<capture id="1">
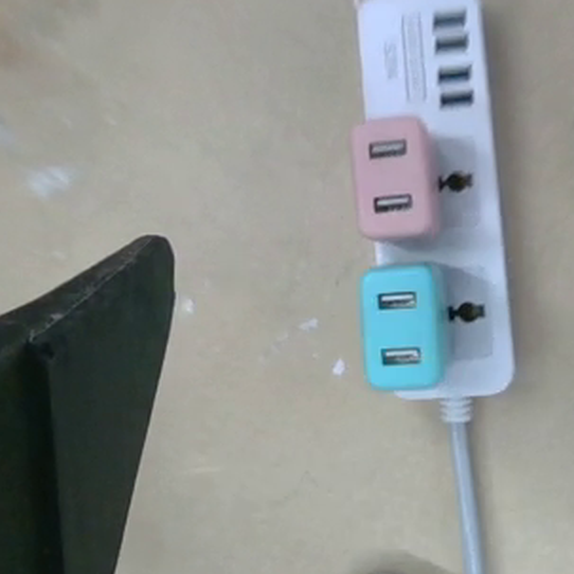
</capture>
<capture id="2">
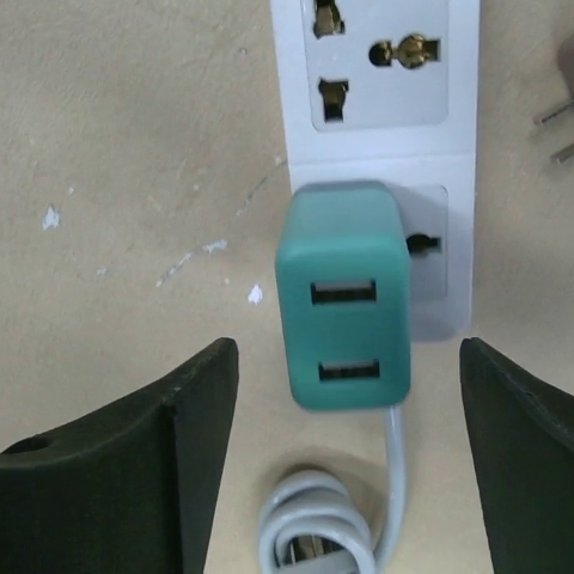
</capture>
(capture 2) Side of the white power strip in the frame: right.
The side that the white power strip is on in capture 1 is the right.
